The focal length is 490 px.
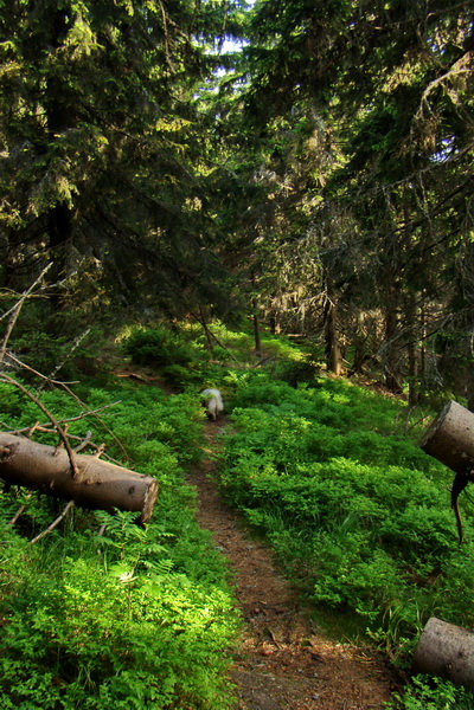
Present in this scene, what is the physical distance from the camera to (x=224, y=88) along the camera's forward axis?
42.2ft

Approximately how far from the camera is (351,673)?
11.9 feet

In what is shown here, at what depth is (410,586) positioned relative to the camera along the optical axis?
4375 mm

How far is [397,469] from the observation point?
21.2ft

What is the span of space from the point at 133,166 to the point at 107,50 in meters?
2.13

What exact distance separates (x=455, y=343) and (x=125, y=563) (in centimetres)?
511

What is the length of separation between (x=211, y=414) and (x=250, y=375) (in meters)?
2.81

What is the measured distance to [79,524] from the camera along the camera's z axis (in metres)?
4.35

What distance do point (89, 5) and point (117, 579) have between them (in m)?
8.65

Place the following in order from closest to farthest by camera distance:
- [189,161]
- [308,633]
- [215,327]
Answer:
[308,633] → [189,161] → [215,327]

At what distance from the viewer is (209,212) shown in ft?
36.4

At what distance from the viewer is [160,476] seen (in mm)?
5461

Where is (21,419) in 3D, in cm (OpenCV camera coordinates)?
(-246, 74, 555)

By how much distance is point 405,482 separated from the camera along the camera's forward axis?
20.1 ft

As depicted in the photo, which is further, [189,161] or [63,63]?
[189,161]

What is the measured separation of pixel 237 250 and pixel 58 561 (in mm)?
15256

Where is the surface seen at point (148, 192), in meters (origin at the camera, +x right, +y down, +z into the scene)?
(-1.91, -3.52, 10.51)

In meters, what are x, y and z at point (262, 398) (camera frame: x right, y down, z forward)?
(0.57, 0.97, 10.90)

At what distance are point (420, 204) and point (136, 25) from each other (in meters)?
6.58

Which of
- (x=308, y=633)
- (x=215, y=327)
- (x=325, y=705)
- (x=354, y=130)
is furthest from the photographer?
(x=215, y=327)

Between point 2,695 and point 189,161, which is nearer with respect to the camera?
point 2,695

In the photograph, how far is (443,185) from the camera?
7.38 meters

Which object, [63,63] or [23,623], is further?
[63,63]
